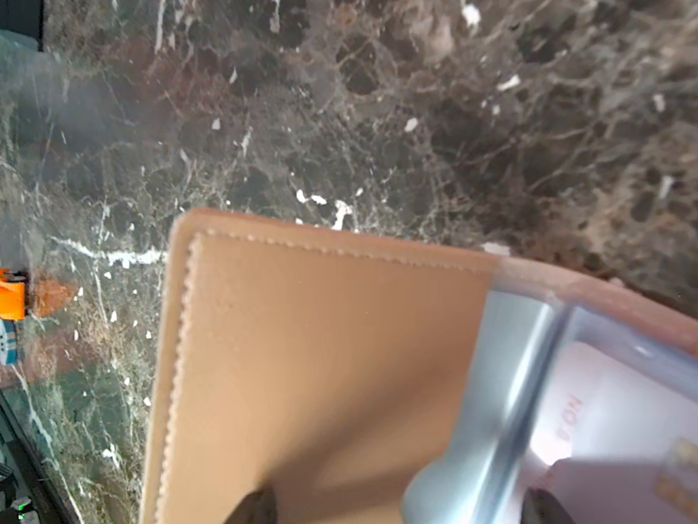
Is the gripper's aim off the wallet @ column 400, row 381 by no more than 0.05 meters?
Yes.

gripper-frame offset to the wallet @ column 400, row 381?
Right: 0.003 meters, up: 0.022 meters, forward: 0.012 meters.

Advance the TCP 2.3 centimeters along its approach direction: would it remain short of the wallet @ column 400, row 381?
No.

